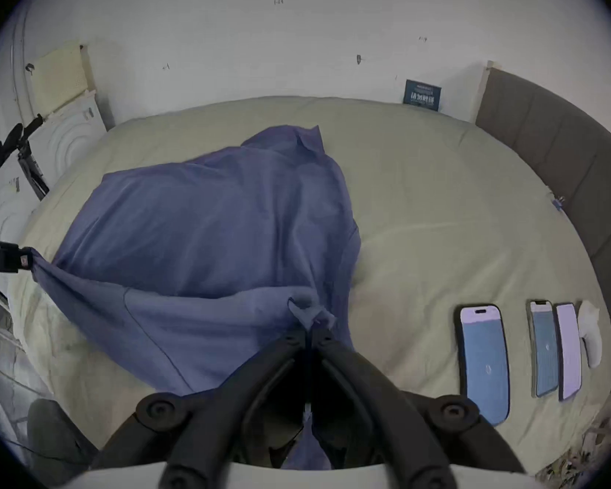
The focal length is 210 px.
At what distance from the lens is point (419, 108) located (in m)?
0.71

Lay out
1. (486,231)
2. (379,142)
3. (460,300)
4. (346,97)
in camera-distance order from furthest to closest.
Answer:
(346,97) > (379,142) > (486,231) > (460,300)

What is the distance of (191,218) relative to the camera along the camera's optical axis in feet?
0.85

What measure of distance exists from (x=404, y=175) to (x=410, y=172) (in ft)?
0.07

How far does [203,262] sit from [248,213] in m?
0.08

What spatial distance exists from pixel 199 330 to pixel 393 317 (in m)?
0.19

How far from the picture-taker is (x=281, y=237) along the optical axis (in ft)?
0.79

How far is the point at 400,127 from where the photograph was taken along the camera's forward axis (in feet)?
1.64

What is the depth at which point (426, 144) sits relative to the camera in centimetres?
42.6

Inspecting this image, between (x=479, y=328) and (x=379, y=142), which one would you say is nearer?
(x=479, y=328)

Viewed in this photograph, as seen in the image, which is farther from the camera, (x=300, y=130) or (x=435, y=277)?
(x=300, y=130)

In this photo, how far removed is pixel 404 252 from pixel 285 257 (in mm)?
144

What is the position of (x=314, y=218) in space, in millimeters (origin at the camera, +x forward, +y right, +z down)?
(255, 11, -32)

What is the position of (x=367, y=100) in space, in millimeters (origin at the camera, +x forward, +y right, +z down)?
(713, 257, -597)

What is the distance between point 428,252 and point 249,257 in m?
0.22

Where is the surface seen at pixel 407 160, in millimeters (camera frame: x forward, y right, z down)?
(373, 210, -172)

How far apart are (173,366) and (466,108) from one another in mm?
1284

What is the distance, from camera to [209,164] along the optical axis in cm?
34.0

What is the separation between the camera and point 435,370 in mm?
157

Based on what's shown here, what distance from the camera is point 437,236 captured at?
0.828 feet

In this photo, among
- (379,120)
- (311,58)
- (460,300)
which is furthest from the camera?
(311,58)

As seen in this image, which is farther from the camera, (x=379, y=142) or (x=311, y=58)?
(x=311, y=58)

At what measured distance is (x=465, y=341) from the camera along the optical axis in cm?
16.5
